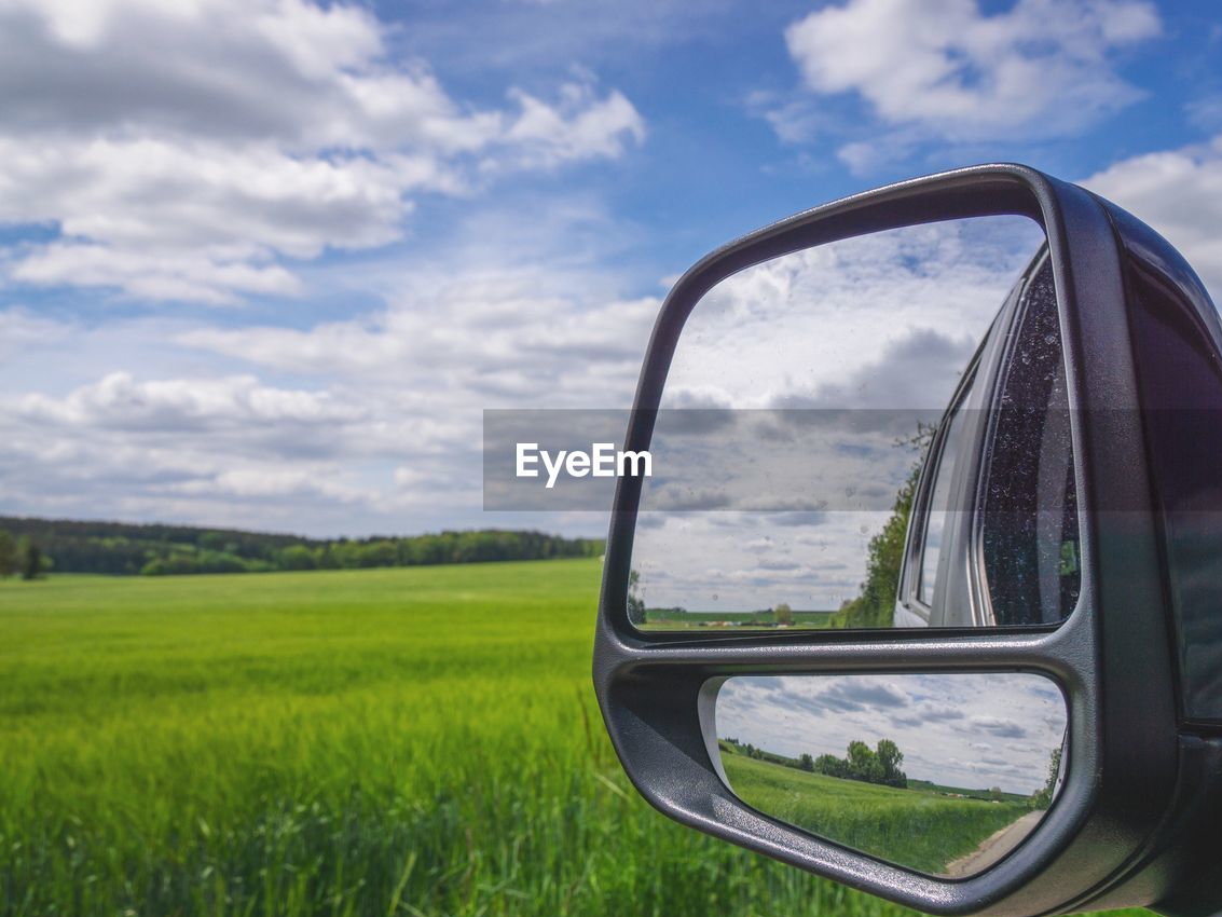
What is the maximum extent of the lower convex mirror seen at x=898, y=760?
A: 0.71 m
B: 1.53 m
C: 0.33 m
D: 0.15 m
D
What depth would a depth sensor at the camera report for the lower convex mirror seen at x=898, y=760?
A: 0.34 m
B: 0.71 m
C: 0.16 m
B
